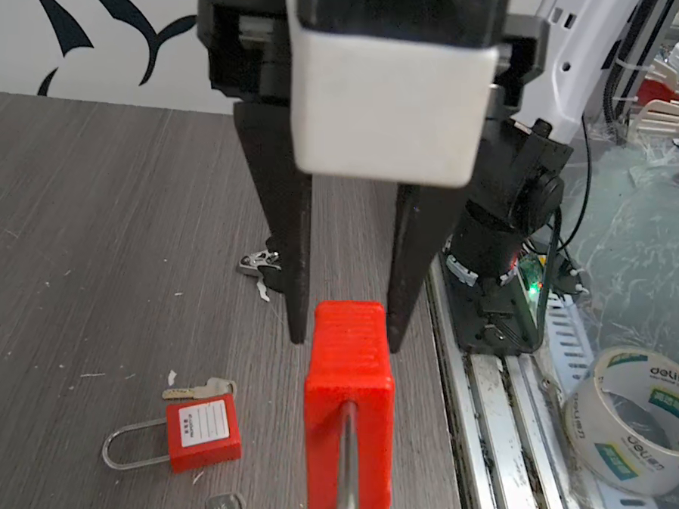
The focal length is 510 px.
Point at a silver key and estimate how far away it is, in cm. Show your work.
Pixel: (220, 386)
Opposite edges: (162, 397), (235, 382)
Apparent size = √((235 - 162)² + (397 - 382)²) = 75 px
Actual size ≈ 5.3 cm
Distance from the camera = focal length · actual size / apparent size = 510 · 5.3 / 75 = 36.0 cm
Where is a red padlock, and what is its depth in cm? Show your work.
Pixel: (351, 377)
Opposite edges: (304, 411), (392, 411)
Apparent size = 392 - 304 = 88 px
Actual size ≈ 2.0 cm
Distance from the camera = focal length · actual size / apparent size = 510 · 2.0 / 88 = 11.6 cm
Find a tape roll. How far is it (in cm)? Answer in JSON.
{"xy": [643, 467], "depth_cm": 33.3}
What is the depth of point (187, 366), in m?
0.391
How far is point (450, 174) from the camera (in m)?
0.097
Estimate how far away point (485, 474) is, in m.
0.360
